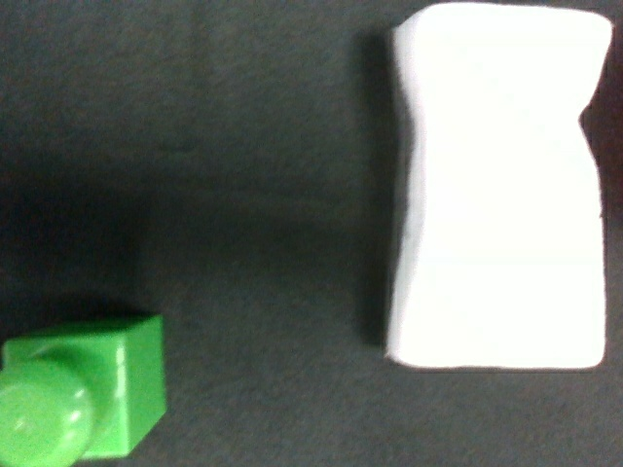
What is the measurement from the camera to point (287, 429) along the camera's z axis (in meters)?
0.188

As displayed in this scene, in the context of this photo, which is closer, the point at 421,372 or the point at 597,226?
the point at 597,226

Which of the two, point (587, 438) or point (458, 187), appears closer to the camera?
point (458, 187)

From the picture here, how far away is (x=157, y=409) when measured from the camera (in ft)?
0.589

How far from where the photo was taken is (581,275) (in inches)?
6.30

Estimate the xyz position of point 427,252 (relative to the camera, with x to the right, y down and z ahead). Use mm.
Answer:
(32, 5, 166)

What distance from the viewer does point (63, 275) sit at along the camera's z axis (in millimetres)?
190

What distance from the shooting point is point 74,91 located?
189 mm

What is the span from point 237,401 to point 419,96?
0.108 metres

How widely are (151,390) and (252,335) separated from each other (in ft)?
0.113

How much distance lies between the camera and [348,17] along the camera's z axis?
0.188 metres

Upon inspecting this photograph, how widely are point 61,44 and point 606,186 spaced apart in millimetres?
177

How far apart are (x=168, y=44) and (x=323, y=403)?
0.124 meters

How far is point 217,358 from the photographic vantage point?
0.619 feet

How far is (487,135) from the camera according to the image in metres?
0.162

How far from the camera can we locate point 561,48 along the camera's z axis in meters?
0.160

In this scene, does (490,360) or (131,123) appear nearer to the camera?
(490,360)

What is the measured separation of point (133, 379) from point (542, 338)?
11.1cm

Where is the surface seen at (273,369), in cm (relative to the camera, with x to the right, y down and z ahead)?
(-1.3, 4.3, 18.8)

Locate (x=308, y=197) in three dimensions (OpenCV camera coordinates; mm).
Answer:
(-1, -12, 188)

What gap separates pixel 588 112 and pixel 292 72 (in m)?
0.094
